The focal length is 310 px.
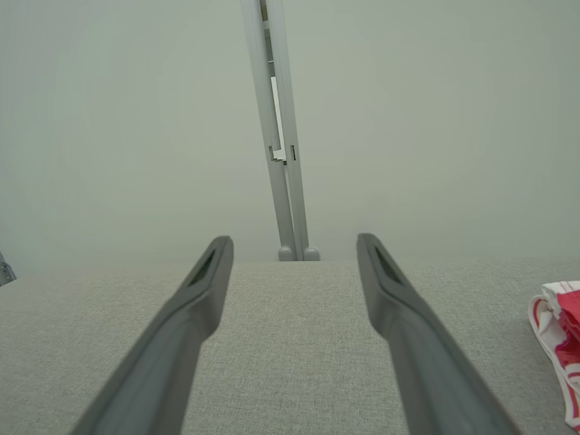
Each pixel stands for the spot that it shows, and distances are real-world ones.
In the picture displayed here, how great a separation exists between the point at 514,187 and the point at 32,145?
123.5 centimetres

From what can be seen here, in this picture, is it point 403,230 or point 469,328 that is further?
point 403,230

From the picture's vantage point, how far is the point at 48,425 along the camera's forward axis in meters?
0.255

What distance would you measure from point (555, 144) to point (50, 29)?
1168mm

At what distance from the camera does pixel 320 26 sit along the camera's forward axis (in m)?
0.617

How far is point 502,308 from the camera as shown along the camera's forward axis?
32.6cm

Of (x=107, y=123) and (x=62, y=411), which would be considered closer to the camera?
(x=62, y=411)

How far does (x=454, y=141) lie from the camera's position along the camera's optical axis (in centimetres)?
64.8

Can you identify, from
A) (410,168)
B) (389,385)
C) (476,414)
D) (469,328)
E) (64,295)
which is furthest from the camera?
(410,168)

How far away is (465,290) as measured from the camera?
362 mm

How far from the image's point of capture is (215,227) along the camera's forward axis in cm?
83.9

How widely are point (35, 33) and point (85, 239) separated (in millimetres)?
568

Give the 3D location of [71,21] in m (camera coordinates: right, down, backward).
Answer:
(-0.521, -0.471, -0.708)

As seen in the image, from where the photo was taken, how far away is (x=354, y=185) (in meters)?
0.720

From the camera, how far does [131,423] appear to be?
5.4 centimetres

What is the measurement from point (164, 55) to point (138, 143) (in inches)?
9.00

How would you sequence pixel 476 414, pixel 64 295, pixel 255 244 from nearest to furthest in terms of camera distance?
pixel 476 414 < pixel 64 295 < pixel 255 244

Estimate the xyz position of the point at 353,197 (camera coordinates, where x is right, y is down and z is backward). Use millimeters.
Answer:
(148, -48, -731)

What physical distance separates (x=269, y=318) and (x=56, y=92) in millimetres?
851

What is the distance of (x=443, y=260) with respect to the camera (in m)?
0.436

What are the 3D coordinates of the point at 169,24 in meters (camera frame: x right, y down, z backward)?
(-0.267, -0.430, -0.676)

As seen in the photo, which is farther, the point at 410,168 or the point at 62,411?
the point at 410,168

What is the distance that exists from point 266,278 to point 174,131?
0.509 m
